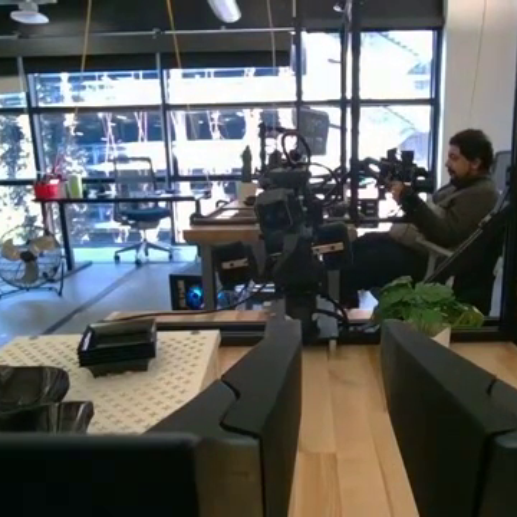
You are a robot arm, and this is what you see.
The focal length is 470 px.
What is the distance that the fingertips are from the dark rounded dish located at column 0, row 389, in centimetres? My estimate: 33.3 centimetres.
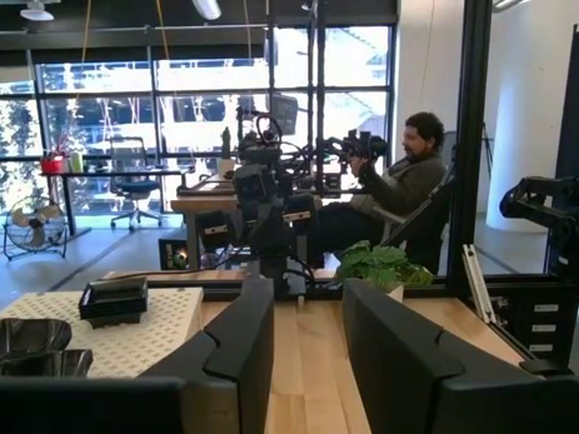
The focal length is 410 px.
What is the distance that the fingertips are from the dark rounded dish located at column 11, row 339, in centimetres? My estimate: 33.2 centimetres.
